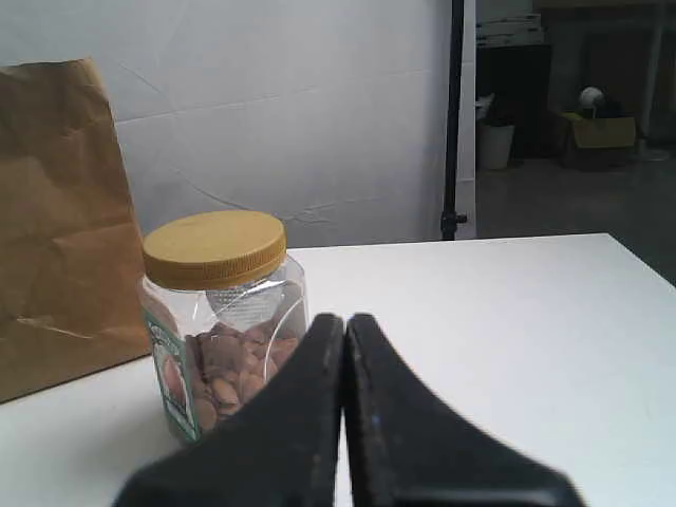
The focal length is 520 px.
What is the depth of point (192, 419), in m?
0.35
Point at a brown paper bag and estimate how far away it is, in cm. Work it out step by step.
Pixel: (59, 222)
Endpoints: (76, 60), (76, 378)
Size in pixels = 378 − 60 = 318 px
Actual size ≈ 27.0 cm
Depth = focal length × actual size / size in pixels = 520 × 27.0 / 318 = 44.2 cm
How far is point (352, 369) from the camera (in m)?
0.10
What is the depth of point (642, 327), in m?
0.49
